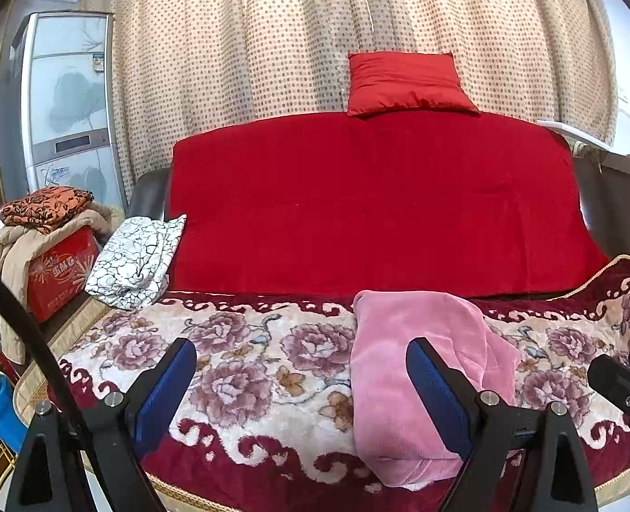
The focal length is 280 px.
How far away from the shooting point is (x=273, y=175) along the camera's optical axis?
0.77m

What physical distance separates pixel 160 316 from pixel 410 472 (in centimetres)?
63.0

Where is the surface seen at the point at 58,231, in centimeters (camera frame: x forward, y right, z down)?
(49.0, -65.5, -7.0)

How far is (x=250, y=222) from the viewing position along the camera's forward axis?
0.76 metres

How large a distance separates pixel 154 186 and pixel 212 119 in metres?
0.36

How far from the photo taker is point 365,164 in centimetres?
72.1

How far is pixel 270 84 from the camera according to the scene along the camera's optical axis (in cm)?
90.6

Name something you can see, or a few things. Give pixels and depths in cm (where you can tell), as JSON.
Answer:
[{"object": "red box", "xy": [59, 273], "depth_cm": 52.7}, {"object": "black-and-white folded cloth", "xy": [136, 260], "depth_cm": 67.6}, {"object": "pink corduroy garment", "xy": [388, 382], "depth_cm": 28.8}, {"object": "red cushion", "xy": [404, 83], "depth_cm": 72.5}, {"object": "fridge", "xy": [64, 123]}, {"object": "red cover", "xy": [369, 205], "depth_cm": 70.5}]

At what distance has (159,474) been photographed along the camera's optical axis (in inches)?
9.73

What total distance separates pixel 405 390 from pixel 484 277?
46.3 cm

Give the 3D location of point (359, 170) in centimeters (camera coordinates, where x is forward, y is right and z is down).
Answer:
(72.2, 12.1, -23.1)

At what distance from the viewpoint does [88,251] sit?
635 mm

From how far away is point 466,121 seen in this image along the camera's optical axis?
66.2 cm

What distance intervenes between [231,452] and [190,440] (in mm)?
69

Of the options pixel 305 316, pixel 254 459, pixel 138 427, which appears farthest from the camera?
pixel 305 316

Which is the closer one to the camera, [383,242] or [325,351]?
[325,351]

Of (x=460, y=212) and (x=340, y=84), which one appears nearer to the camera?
(x=460, y=212)

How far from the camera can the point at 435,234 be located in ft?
2.14
